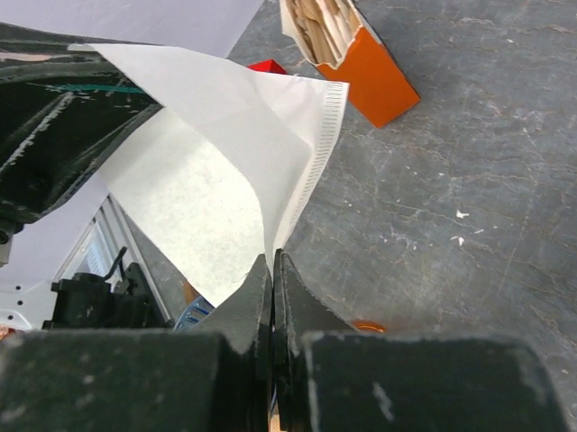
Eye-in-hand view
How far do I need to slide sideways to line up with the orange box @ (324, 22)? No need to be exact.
right: 5 centimetres
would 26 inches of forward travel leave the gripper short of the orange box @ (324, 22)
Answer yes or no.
no
